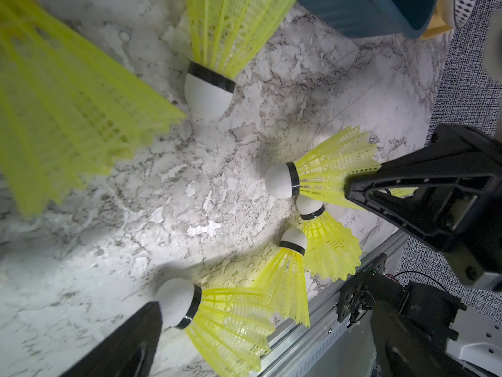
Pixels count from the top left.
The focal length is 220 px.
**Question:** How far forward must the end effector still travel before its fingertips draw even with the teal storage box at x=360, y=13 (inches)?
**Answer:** 4.9 inches from the fingertips.

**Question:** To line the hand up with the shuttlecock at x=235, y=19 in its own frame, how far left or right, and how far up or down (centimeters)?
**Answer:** The alignment correction needed for the shuttlecock at x=235, y=19 in the gripper's frame is 1.2 centimeters left and 10.8 centimeters up.

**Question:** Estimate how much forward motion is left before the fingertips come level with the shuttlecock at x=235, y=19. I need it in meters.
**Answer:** About 0.058 meters.

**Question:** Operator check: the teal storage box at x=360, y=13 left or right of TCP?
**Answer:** Right, judging by the image.

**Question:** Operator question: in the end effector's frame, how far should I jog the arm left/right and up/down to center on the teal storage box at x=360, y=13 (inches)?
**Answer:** It's 2.7 inches right and 4.8 inches up in the gripper's frame.

